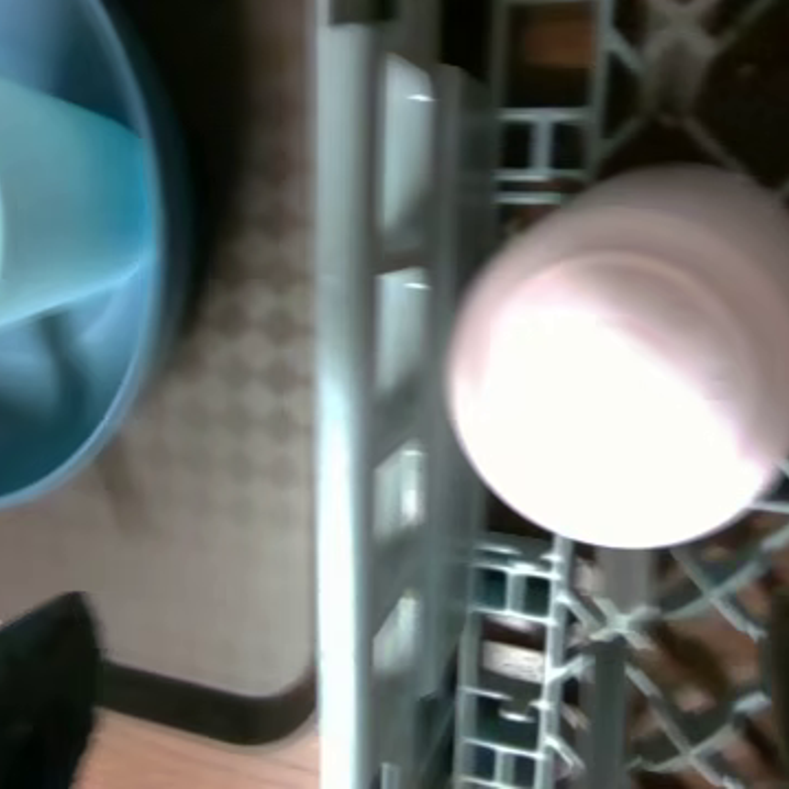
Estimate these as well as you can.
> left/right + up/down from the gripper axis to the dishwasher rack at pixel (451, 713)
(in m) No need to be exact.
0.01 metres right / 0.12 metres down
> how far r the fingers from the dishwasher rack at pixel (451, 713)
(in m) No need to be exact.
0.16 metres
